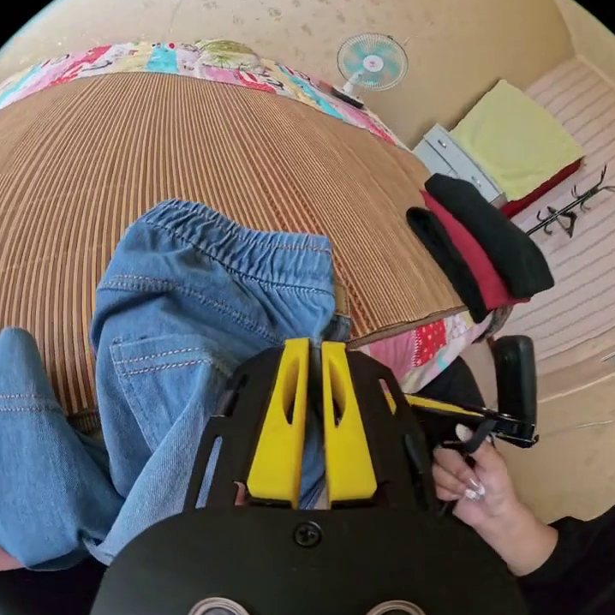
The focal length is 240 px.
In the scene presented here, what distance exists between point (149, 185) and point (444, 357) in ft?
1.771

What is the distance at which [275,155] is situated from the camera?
413 mm

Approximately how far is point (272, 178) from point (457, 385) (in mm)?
508

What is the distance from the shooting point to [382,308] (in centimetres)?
33.8

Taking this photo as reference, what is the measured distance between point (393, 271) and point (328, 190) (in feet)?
0.643

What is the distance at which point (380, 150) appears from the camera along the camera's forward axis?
83.4 cm

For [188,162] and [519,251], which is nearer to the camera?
[188,162]

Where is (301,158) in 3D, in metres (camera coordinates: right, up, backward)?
(-0.016, 0.315, -0.464)

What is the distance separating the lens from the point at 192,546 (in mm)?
33

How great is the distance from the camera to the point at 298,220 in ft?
1.115

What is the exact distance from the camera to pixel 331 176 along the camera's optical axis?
47.8cm

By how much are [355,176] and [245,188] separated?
12.98 inches

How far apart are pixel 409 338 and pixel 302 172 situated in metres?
0.354

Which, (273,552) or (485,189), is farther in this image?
(485,189)

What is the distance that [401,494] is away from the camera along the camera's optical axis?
0.051 m

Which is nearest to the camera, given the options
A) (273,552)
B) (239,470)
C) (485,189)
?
(273,552)

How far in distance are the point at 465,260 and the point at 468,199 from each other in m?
0.191

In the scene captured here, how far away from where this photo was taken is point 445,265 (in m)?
0.550

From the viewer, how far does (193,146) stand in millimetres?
327

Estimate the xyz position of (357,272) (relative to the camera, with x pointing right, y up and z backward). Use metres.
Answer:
(0.072, 0.051, -0.347)

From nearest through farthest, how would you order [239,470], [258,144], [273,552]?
[273,552], [239,470], [258,144]

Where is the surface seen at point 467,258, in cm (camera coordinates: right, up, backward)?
(39.6, 13.7, -52.7)

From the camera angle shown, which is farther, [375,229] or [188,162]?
[375,229]
